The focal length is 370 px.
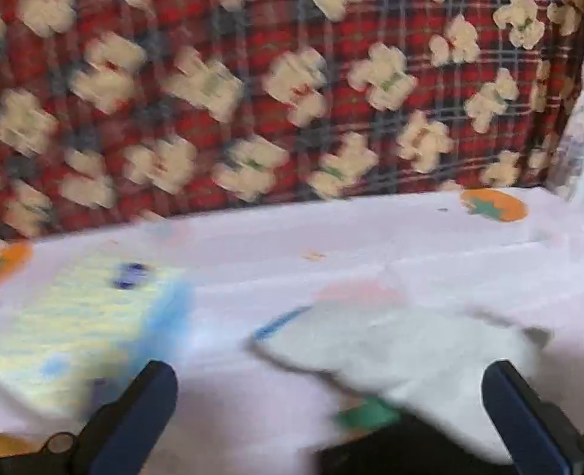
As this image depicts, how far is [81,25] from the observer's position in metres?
0.26

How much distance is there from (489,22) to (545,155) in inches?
8.26

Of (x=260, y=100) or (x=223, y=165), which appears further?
(x=223, y=165)

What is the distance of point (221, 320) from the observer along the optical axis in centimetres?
25.8

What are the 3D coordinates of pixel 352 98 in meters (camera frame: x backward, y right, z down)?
(-0.364, 0.060, -0.147)

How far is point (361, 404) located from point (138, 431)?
143 millimetres

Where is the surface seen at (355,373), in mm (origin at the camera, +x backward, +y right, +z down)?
(-191, 34, 75)

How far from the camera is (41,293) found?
19.7 centimetres

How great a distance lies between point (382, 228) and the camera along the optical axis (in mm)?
368

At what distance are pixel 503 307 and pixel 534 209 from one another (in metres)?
0.22

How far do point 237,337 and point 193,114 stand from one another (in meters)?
0.23

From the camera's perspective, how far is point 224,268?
317mm

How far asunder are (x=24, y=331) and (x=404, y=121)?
403 millimetres

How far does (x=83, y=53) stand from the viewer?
27.6 cm

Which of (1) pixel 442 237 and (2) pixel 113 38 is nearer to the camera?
(2) pixel 113 38

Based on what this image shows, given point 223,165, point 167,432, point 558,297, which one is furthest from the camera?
point 223,165

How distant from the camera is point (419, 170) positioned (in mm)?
428

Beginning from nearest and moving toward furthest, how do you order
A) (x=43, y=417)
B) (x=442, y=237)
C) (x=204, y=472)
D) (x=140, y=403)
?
(x=140, y=403), (x=43, y=417), (x=204, y=472), (x=442, y=237)

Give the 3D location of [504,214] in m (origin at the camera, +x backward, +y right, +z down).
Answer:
(-0.387, 0.253, -0.031)

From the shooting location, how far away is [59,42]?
0.26 metres

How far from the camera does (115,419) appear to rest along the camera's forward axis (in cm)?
7.5

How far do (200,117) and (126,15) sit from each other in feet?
0.43

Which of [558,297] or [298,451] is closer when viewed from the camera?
[298,451]
